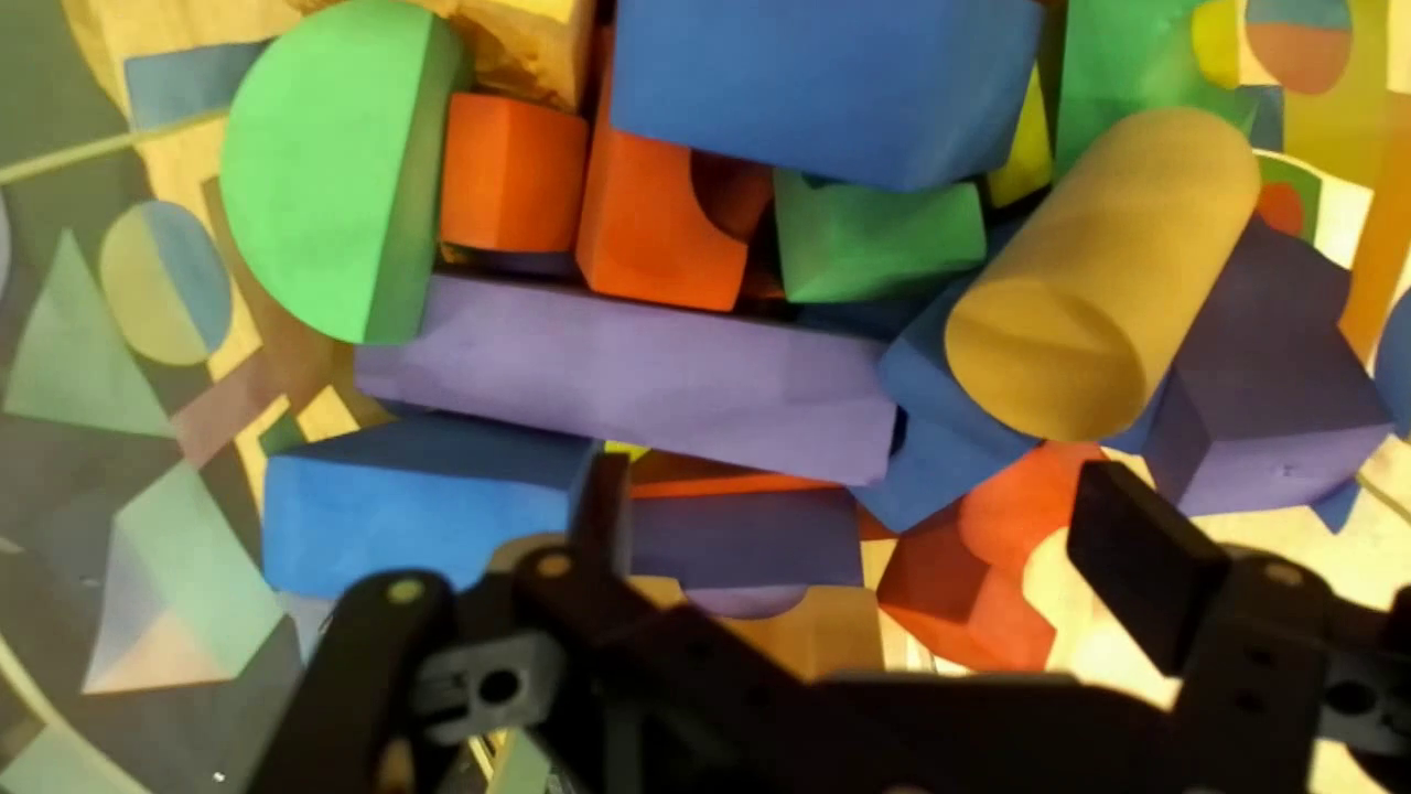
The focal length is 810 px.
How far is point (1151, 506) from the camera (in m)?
0.135
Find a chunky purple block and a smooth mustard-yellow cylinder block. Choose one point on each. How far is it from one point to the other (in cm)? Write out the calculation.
Chunky purple block: at (1268, 369), depth: about 18.4 cm
Smooth mustard-yellow cylinder block: at (1102, 270), depth: about 15.1 cm
Offset across the image: about 5.7 cm
Depth offset = 18.4 - 15.1 = 3.3 cm
Distance = sqrt(offset across the image^2 + depth offset^2) = sqrt(5.7^2 + 3.3^2) = 6.6 cm
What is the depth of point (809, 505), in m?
0.261
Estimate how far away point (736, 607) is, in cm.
24.4
